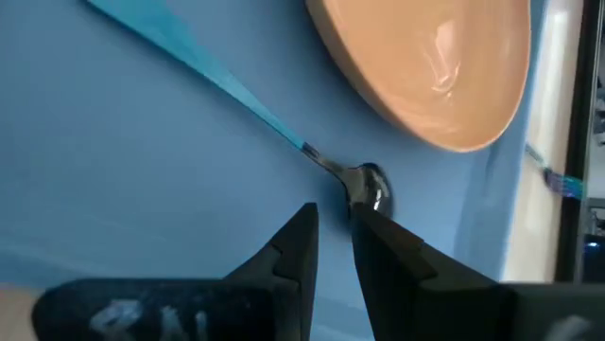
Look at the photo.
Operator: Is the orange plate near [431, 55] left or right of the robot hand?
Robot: Right
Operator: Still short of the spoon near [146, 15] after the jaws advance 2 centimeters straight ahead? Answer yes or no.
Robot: Yes
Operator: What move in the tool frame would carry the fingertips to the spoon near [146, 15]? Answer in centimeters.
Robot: 7.1 centimeters left; 7.1 centimeters up; 3.7 centimeters forward
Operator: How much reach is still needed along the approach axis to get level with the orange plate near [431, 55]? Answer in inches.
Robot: ~5.7 inches
